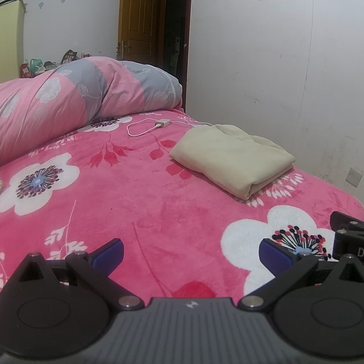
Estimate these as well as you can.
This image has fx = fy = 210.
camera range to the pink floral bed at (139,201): 39.7 centimeters.
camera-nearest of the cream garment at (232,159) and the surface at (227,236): The surface at (227,236).
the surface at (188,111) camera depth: 214.0 centimeters.
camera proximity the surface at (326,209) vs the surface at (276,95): The surface at (326,209).
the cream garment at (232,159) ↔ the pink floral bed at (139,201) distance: 20.6 centimeters.
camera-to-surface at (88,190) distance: 42.3 centimeters.
